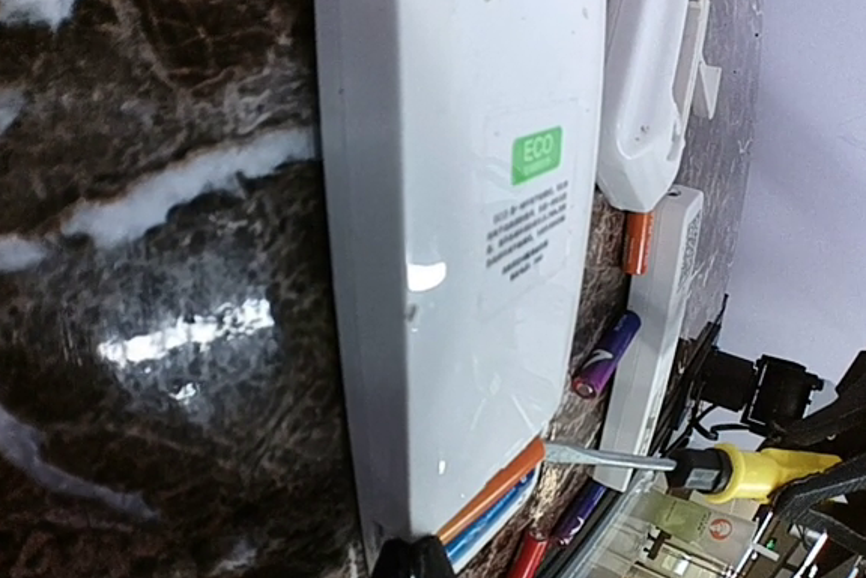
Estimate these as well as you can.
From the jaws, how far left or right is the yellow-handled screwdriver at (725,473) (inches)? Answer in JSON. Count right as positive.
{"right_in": 3.7}
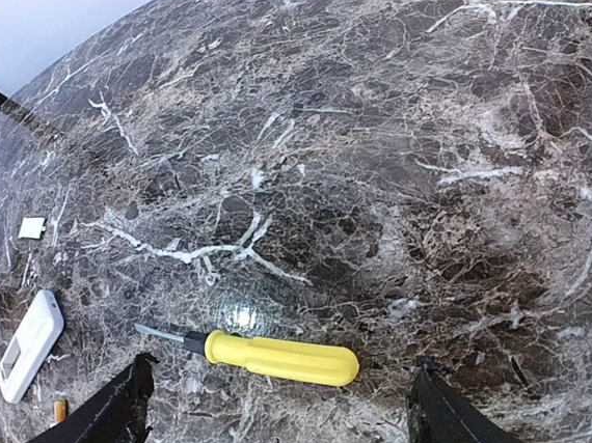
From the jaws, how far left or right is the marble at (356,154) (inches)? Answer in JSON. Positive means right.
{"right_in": 1.8}
